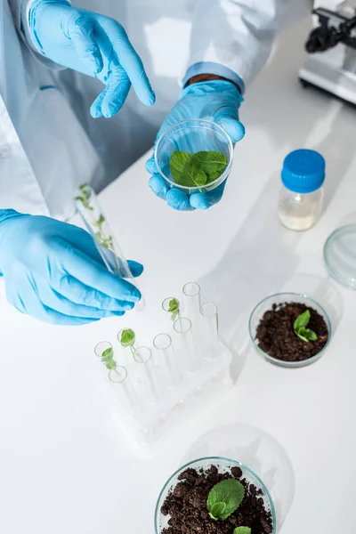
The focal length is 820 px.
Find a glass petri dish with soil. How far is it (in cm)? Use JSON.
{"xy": [290, 329], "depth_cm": 87.0}
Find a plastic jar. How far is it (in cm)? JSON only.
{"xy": [302, 190], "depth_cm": 89.9}
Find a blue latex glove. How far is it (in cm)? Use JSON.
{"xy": [208, 109], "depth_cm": 93.2}
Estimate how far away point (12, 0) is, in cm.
91.0
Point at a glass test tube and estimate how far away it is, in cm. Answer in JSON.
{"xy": [103, 236], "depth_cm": 80.4}
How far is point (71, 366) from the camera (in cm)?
89.1
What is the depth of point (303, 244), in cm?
95.6
